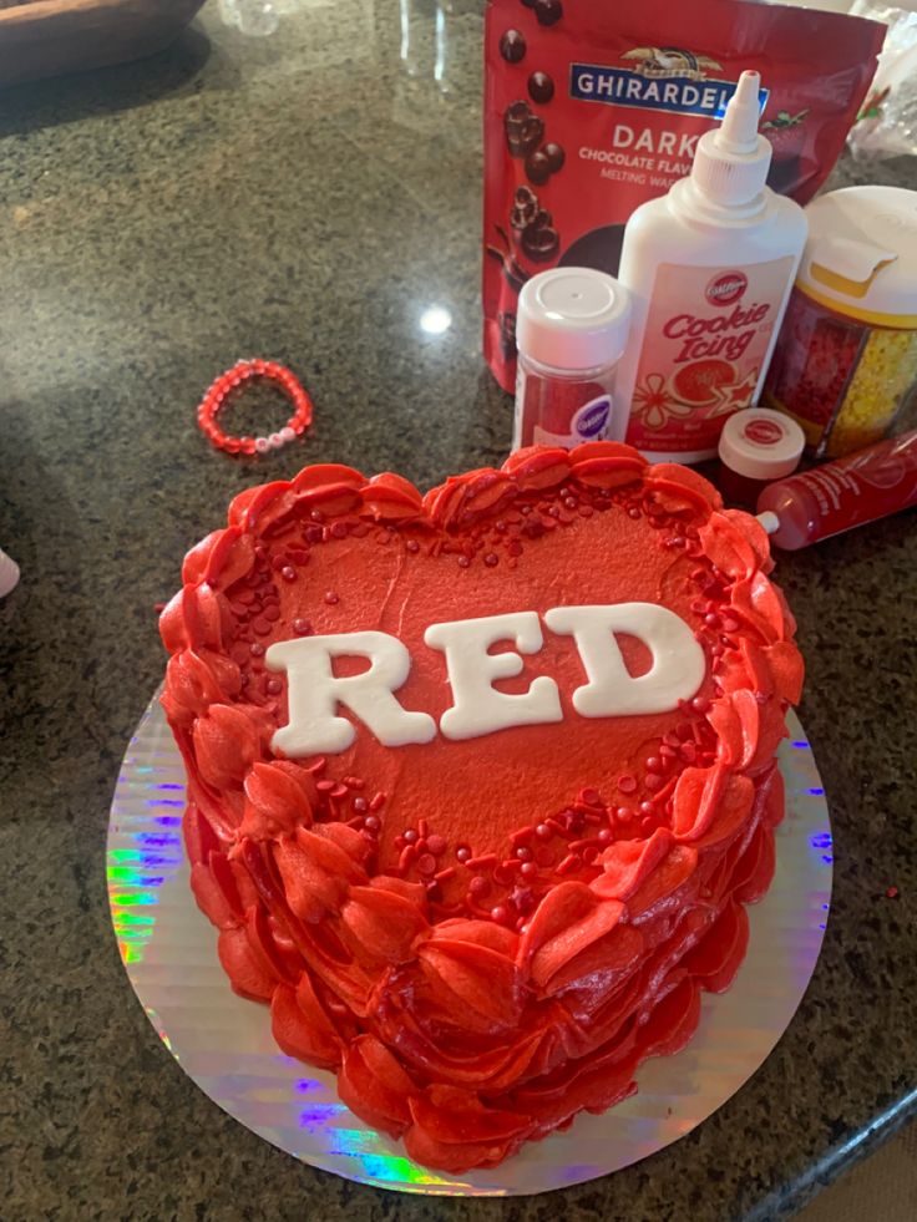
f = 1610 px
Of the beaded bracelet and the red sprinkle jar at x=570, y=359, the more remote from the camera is the beaded bracelet.
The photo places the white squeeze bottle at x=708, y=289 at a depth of 0.668 m.
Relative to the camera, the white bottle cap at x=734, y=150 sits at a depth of 0.631 m.
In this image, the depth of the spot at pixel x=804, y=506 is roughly 0.715 m.
